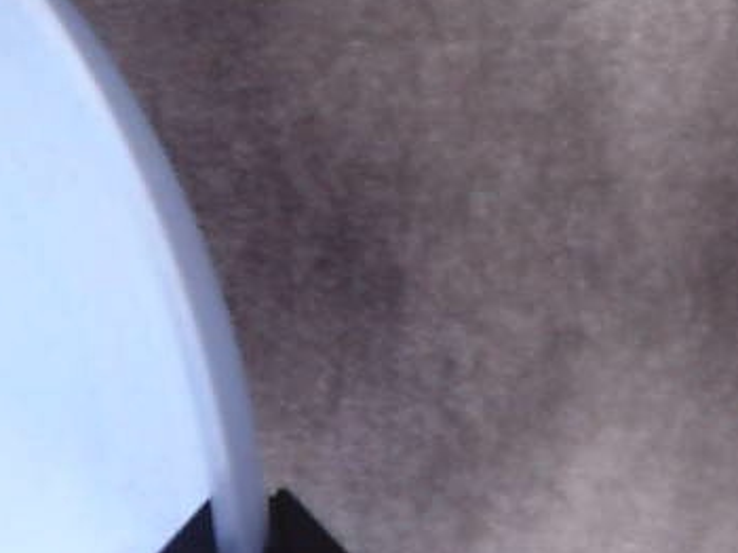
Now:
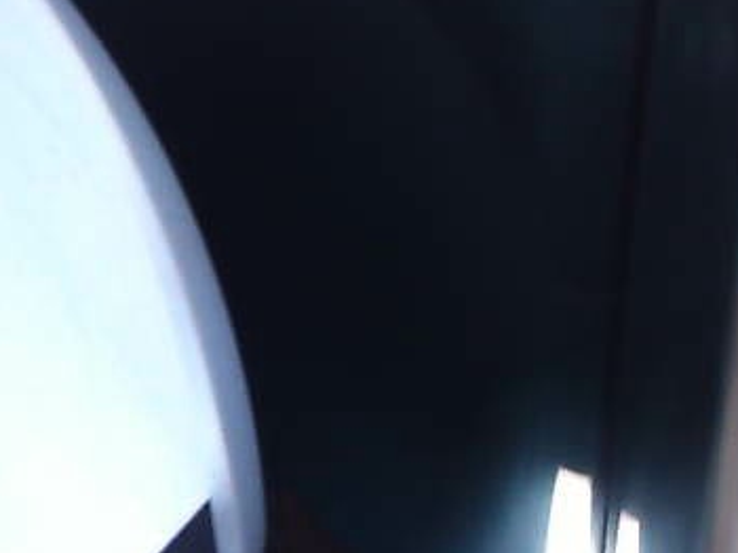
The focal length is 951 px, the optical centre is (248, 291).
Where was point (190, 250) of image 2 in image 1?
moved
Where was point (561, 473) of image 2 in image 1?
out of view
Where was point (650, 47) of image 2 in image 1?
out of view
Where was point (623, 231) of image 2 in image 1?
out of view
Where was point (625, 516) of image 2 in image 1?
out of view
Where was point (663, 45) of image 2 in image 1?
out of view
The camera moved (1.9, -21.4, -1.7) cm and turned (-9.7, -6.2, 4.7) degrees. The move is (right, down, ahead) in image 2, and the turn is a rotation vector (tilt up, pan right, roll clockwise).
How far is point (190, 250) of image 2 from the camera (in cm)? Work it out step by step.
Same point in image 1: it moved, so can't triangulate
Depth ≈ 9.4 cm
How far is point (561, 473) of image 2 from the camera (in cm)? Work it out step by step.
Same point in image 1: out of view, so can't triangulate
Depth ≈ 12.8 cm
